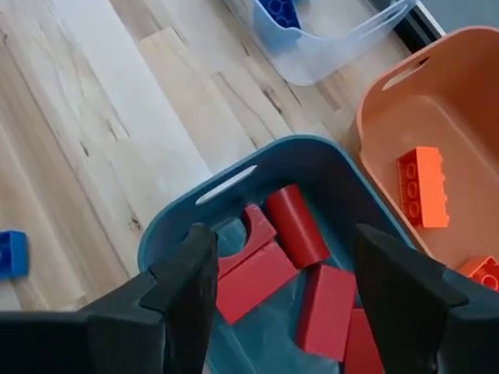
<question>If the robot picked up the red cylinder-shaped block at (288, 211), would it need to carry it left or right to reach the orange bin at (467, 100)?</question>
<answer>right</answer>
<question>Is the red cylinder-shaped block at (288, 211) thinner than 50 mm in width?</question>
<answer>yes</answer>
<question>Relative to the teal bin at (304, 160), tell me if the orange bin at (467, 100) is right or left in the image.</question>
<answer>right</answer>
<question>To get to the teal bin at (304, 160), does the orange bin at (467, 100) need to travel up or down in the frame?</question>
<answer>down</answer>
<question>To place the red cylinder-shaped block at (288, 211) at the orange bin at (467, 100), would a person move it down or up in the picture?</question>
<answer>up</answer>
